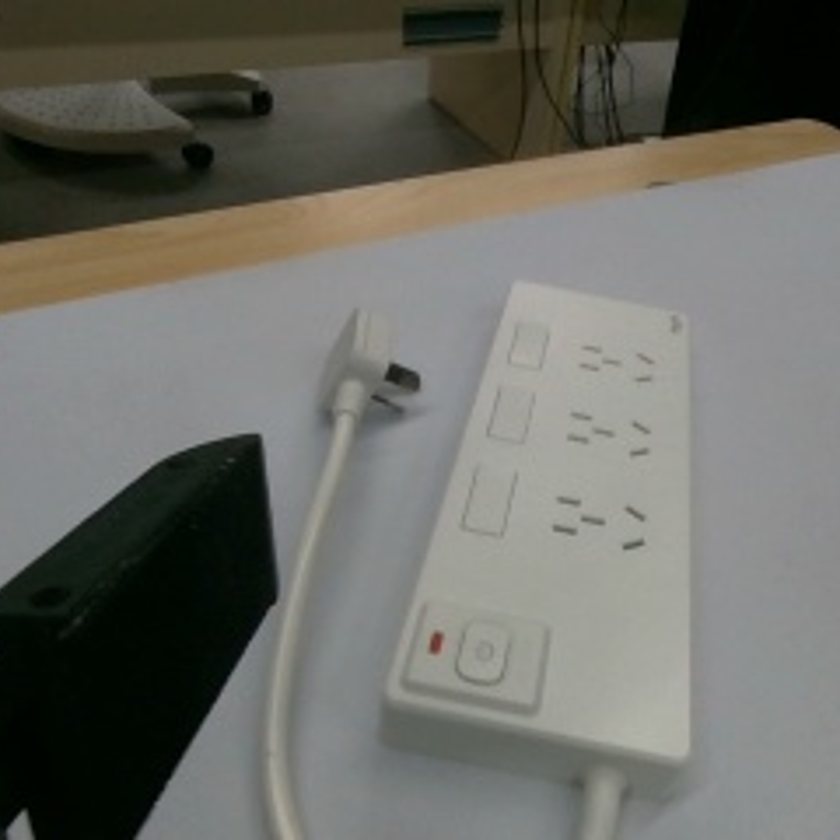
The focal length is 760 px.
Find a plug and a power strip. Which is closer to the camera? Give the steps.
Plug: at (362, 372), depth: about 29.1 cm
Power strip: at (537, 684), depth: about 21.1 cm
Depths: 21.1 < 29.1
Closer to the camera: power strip
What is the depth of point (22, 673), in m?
0.06
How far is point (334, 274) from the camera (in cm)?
38.6
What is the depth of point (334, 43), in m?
1.39
